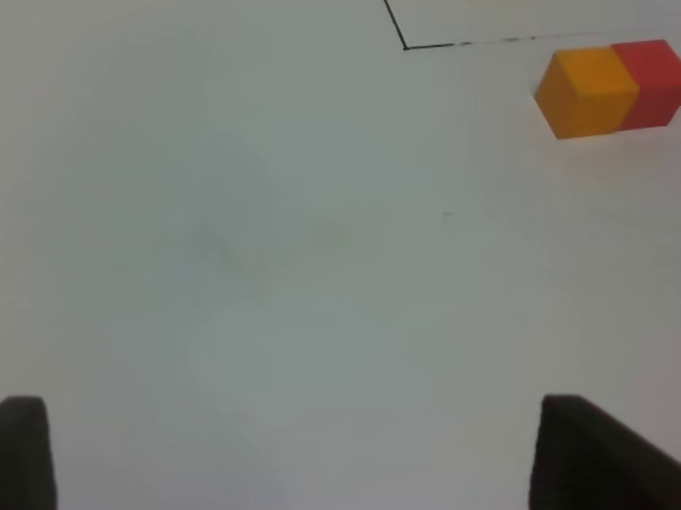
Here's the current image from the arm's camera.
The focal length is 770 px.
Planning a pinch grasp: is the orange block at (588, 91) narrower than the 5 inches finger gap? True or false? true
